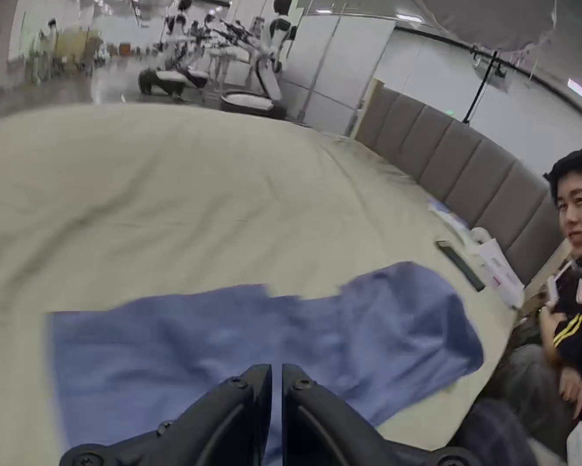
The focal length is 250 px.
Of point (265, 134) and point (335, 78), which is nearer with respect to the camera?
point (265, 134)

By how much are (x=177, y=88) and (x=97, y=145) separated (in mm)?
3468

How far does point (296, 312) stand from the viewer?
246mm

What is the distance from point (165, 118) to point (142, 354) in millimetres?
758

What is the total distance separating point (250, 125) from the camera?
0.90m

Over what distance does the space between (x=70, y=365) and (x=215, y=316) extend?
137mm

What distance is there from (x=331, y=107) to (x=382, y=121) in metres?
2.08

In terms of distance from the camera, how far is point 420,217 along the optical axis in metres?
0.72

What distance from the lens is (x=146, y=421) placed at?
0.12 meters

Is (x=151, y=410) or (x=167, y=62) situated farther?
(x=167, y=62)

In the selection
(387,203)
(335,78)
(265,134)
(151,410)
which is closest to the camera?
(151,410)

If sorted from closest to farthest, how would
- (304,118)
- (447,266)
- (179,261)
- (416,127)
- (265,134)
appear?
(179,261), (447,266), (265,134), (416,127), (304,118)

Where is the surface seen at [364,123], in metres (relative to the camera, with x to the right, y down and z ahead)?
(0.402, -0.604, 1.249)

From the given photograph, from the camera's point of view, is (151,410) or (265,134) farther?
(265,134)

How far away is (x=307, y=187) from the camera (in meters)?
0.55

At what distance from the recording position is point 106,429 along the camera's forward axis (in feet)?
0.33

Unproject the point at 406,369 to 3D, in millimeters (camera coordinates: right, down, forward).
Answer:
(125, 140, 218)

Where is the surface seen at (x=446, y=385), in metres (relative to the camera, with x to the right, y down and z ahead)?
(0.197, 0.179, 0.227)

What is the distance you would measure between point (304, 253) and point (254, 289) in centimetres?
11.5

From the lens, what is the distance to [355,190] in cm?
66.7

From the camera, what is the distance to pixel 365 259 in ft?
1.30

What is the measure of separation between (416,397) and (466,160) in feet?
3.16

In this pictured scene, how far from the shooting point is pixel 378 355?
0.733 feet
